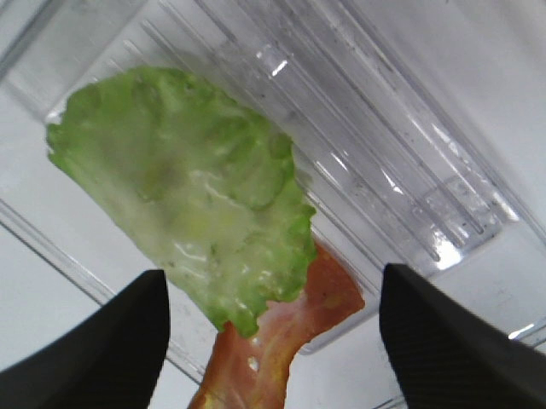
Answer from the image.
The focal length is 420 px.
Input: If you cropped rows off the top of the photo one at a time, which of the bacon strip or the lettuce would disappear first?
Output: The lettuce
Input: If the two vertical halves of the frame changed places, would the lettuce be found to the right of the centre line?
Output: Yes
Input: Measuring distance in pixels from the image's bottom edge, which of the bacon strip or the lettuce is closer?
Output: The bacon strip
